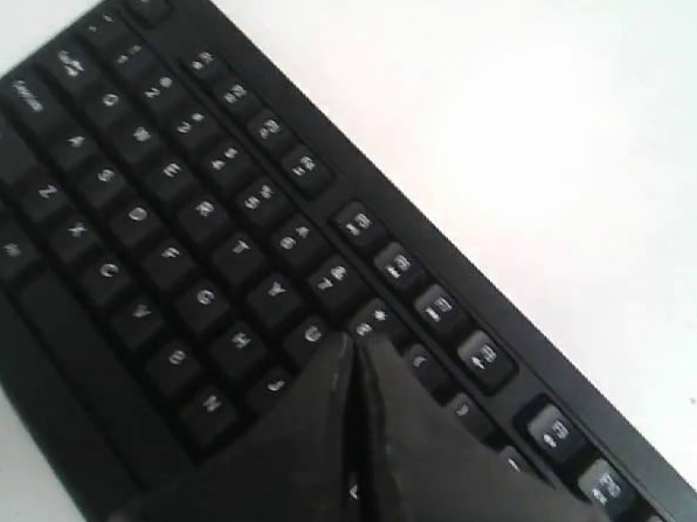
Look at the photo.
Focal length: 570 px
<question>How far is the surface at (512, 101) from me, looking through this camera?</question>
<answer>around 22.7 cm</answer>
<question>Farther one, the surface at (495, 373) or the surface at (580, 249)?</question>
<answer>the surface at (580, 249)</answer>
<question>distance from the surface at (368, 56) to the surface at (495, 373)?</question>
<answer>around 13.5 cm</answer>
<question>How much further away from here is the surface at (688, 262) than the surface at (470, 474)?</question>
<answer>around 14.3 cm</answer>
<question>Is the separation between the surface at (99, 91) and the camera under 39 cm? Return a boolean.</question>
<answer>true</answer>
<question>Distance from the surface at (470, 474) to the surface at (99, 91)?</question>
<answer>around 20.0 cm</answer>
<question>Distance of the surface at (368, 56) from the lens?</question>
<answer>around 23.4 cm</answer>
